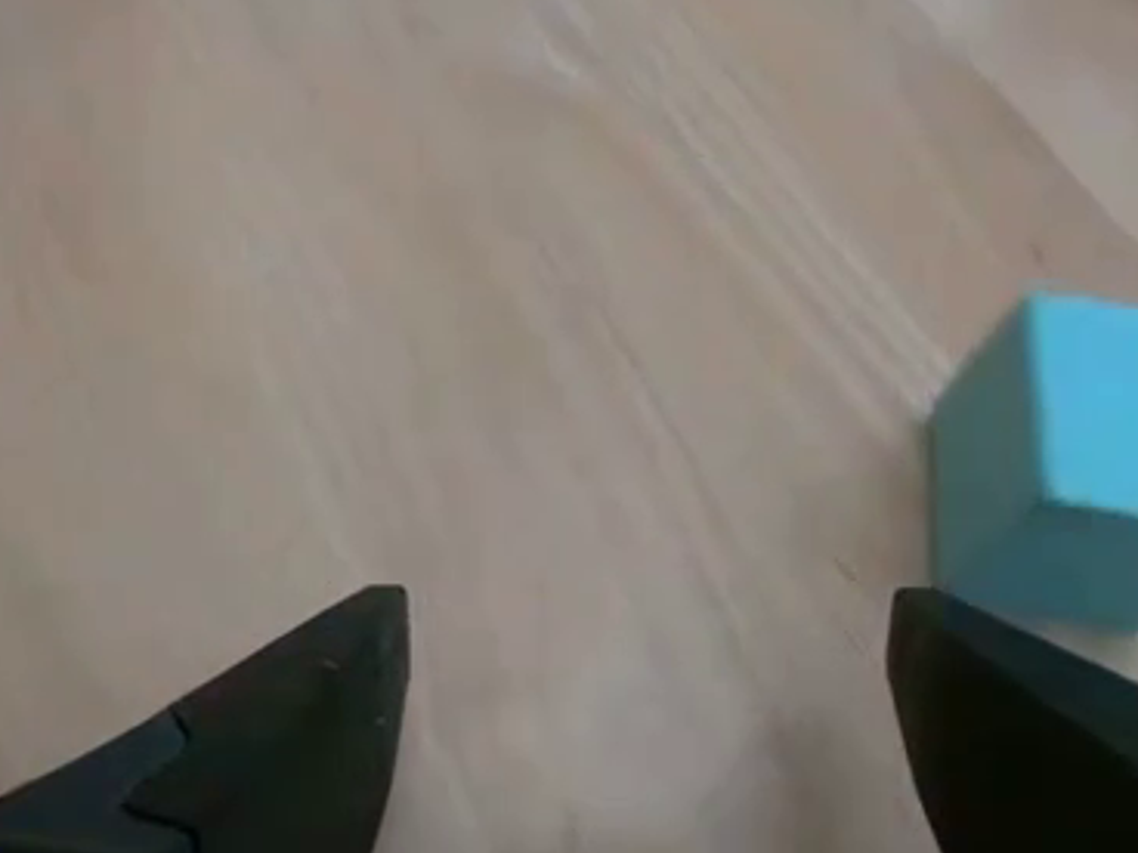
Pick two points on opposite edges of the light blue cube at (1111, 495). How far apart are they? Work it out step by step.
True size ≈ 4.3 cm
Edge pixels: (1111, 304), (1111, 635)
Apparent size = 635 - 304 = 331 px
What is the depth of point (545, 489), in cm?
13.6
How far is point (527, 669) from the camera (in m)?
0.124
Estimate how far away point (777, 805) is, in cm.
11.9
